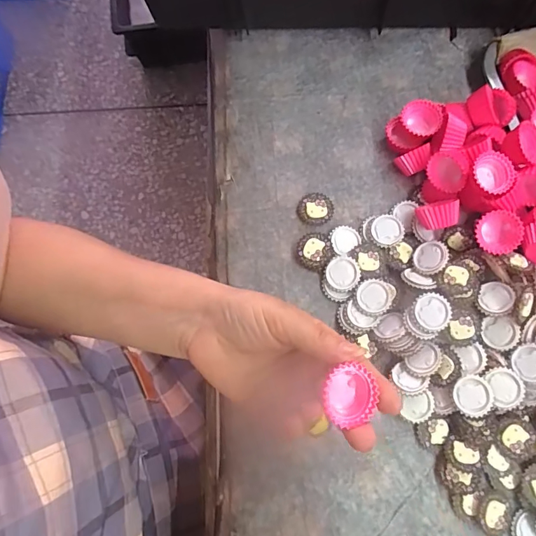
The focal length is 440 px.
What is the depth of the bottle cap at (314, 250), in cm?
35.2
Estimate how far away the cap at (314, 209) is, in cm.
36.6
